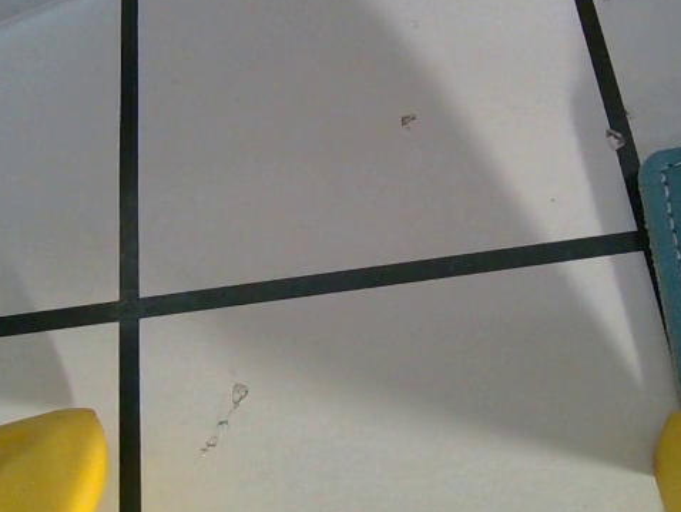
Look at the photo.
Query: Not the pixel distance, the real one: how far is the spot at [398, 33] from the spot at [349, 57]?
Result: 0.012 meters
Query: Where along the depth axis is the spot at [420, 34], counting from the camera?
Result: 0.118 meters
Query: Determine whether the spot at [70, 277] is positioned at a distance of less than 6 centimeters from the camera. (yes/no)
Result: no
